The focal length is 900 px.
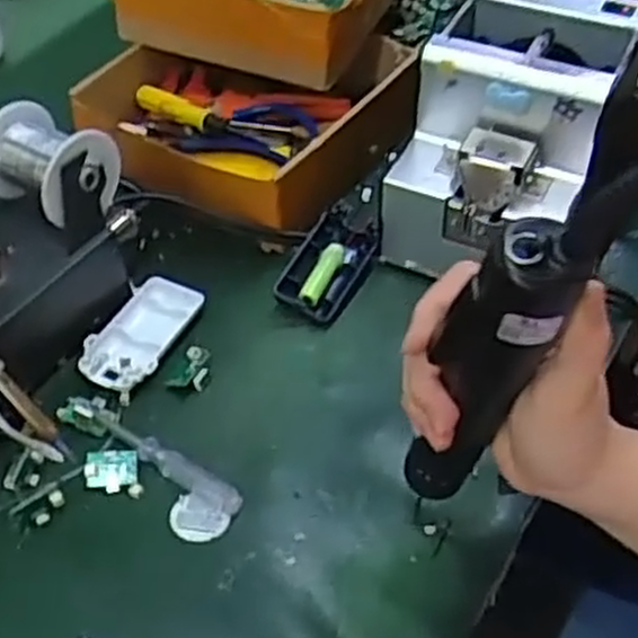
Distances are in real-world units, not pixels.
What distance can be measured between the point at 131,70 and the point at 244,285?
24.1 centimetres

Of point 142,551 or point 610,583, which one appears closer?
point 142,551

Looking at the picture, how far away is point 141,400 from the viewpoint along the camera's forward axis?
580mm

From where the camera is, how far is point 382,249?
2.150 ft

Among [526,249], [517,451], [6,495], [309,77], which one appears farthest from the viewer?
[309,77]

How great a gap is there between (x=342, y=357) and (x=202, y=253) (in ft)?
0.47

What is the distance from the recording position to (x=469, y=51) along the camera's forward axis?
588 mm

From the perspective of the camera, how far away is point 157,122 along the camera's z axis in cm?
75.2

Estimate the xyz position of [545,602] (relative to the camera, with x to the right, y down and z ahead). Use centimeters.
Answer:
(17.4, 21.9, 69.6)

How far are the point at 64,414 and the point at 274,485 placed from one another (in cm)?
14.4

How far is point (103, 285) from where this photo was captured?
613 mm

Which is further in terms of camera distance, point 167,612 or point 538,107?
point 538,107

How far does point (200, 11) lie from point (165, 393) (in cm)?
29.8

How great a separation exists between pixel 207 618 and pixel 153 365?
0.557 ft

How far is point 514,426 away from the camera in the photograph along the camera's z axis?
389 mm

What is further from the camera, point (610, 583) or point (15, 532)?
point (610, 583)

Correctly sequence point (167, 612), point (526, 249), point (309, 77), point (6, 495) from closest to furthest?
point (526, 249)
point (167, 612)
point (6, 495)
point (309, 77)

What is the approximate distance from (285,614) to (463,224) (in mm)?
271

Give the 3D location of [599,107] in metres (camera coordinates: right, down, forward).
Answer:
(0.173, -0.130, 0.558)

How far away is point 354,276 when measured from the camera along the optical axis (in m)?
0.65

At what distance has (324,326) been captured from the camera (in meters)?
0.62

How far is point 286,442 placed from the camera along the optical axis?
55.2 cm

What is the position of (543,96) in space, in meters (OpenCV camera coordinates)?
(0.142, -0.141, 0.572)
